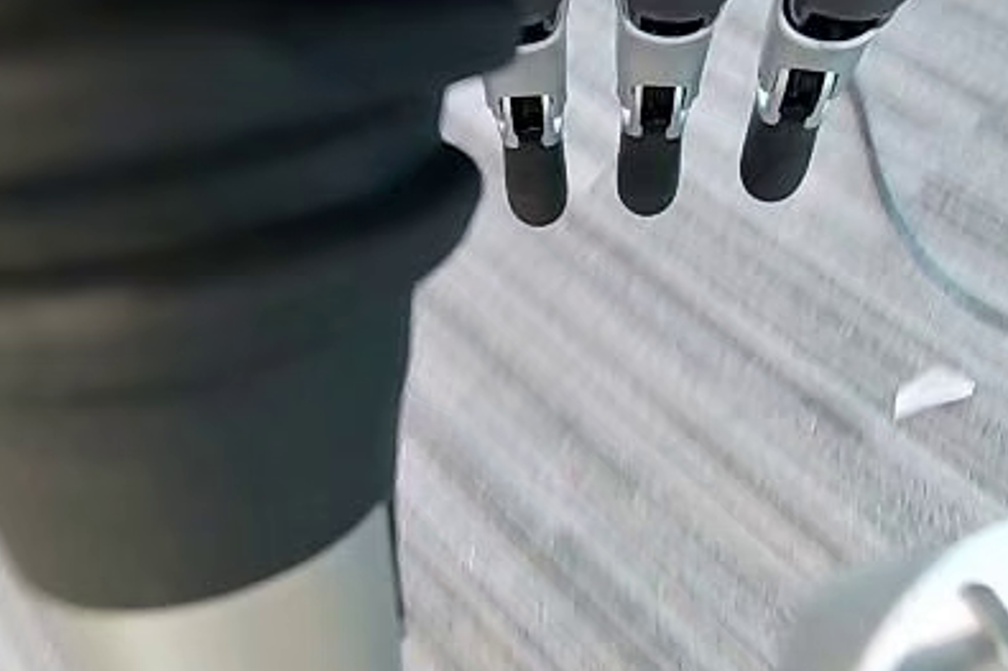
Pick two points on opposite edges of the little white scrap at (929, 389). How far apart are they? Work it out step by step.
Physical span ≈ 4.9 cm
Opposite edges: (894, 402), (967, 376)
Span in pixels = √((967 - 894)² + (402 - 376)²) = 77 px
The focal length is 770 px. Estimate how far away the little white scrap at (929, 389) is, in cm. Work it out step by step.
Distance = focal length × physical span / span in pixels = 770 × 4.9 / 77 = 49.0 cm
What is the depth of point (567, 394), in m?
0.593
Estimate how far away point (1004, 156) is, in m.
0.537
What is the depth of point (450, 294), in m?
0.644
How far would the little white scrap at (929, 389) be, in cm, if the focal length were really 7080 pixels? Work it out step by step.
Distance = focal length × physical span / span in pixels = 7080 × 4.9 / 77 = 450.5 cm
